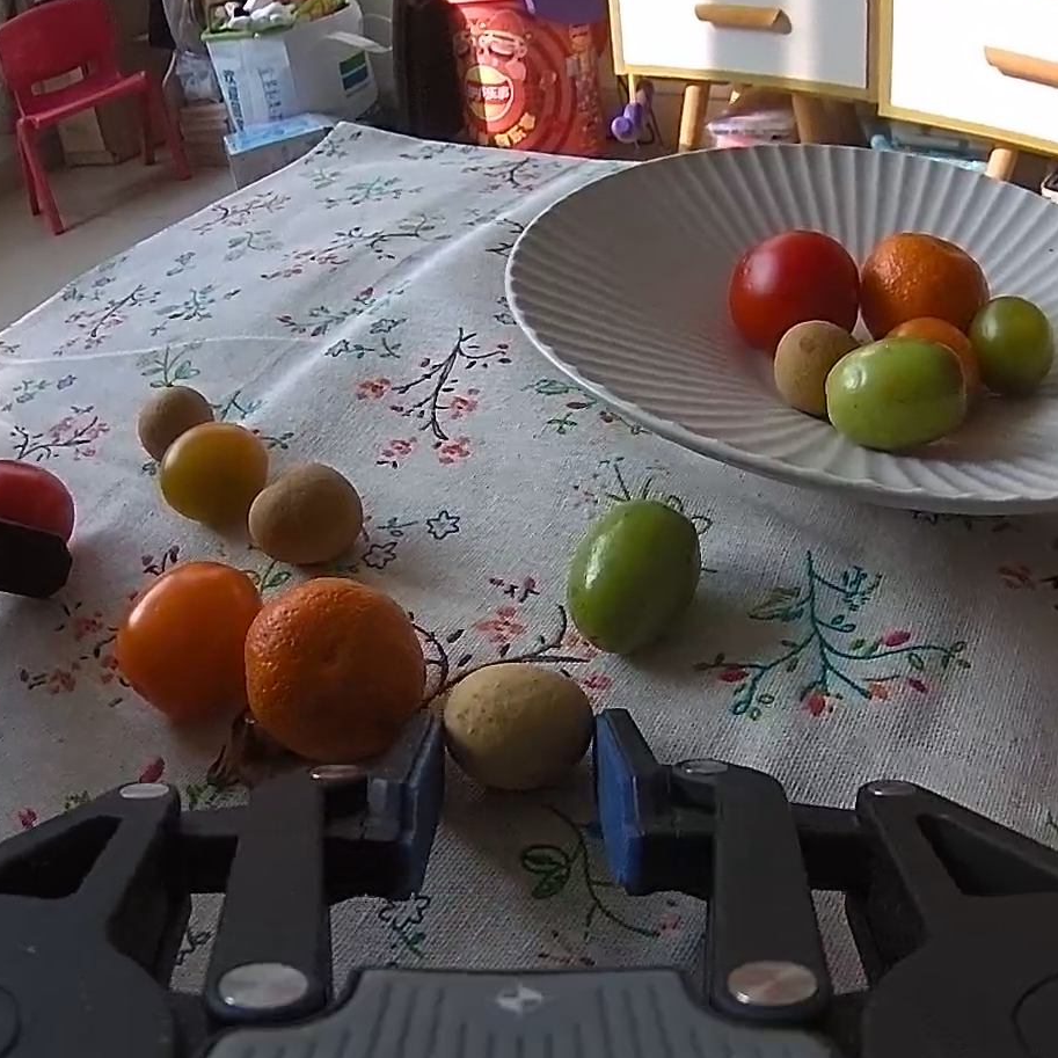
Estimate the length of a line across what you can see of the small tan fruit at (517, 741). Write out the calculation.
Real size ~ 2.3 cm
Opposite edges: (517, 662), (517, 792)
Apparent size = 792 - 662 = 130 px
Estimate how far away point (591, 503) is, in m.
0.22
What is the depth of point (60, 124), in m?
1.92
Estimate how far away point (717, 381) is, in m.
0.23
